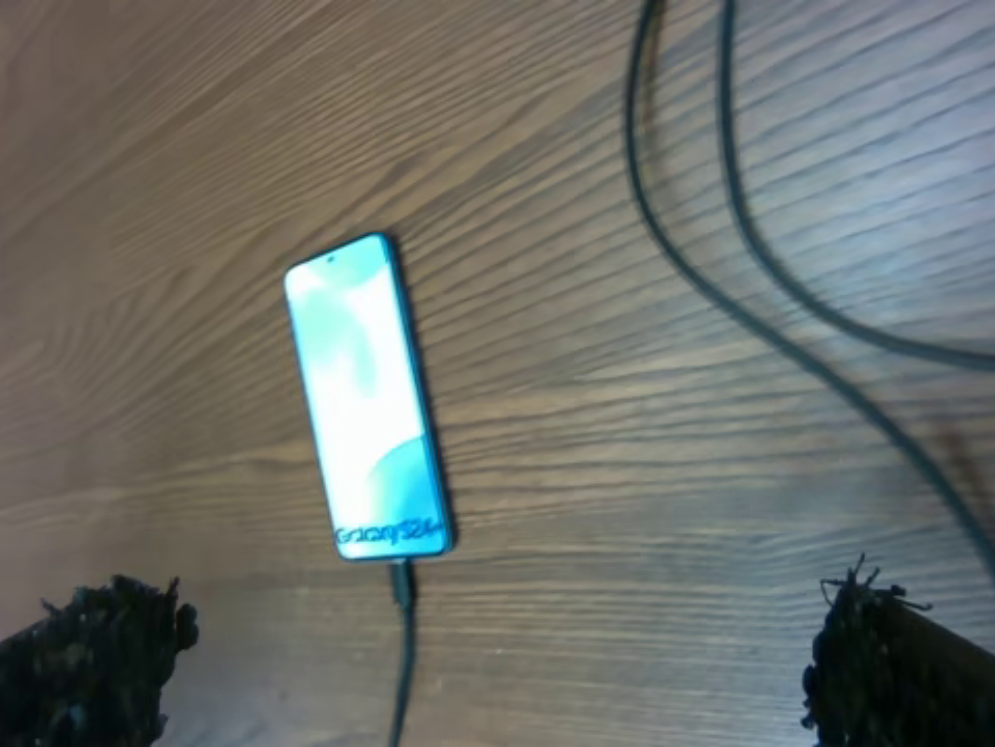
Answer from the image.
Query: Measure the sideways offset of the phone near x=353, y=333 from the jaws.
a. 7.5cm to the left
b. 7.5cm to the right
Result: a
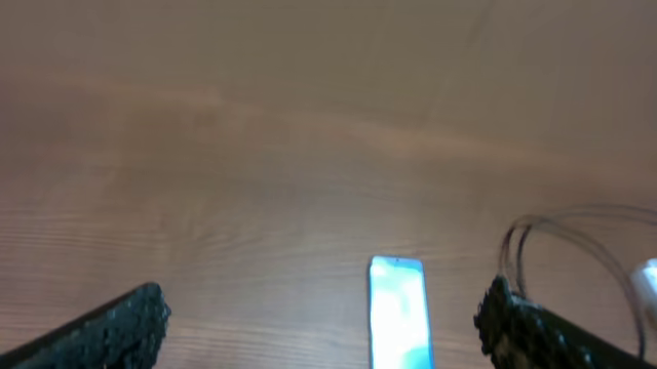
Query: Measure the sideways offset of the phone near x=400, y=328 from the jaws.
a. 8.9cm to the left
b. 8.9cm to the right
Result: b
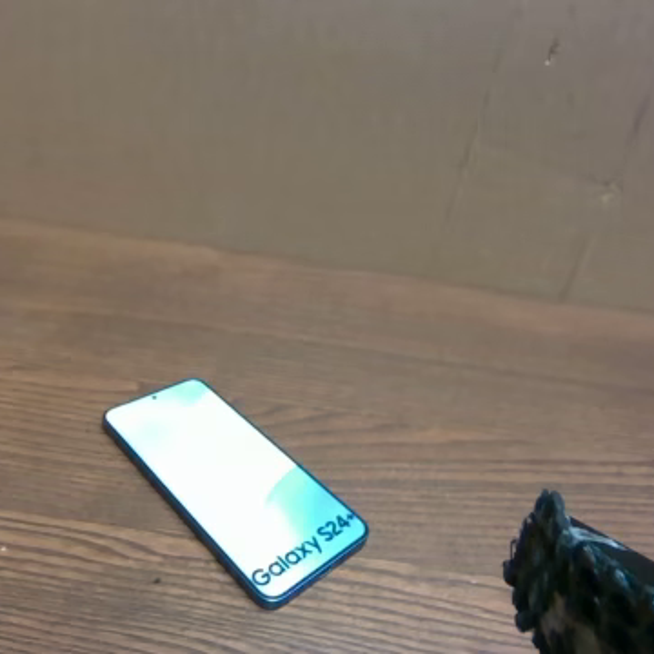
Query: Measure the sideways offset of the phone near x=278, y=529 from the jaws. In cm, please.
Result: 1.7cm to the right
